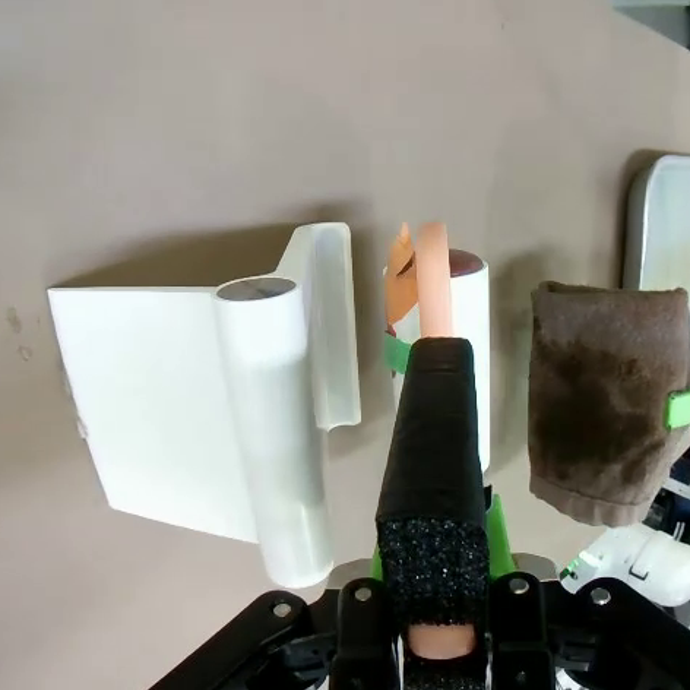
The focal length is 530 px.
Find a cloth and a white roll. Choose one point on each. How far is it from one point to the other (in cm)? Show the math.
Cloth: pixel (611, 350), depth: about 31.0 cm
White roll: pixel (260, 310), depth: about 13.6 cm
Difference in the image plane: about 16.9 cm
Depth difference = 31.0 - 13.6 = 17.4 cm
Distance = sqrt(difference in the image plane^2 + depth difference^2) = sqrt(16.9^2 + 17.4^2) = 24.3 cm
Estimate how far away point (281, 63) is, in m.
0.21
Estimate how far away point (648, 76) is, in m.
0.40
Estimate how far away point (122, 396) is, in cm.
18.0
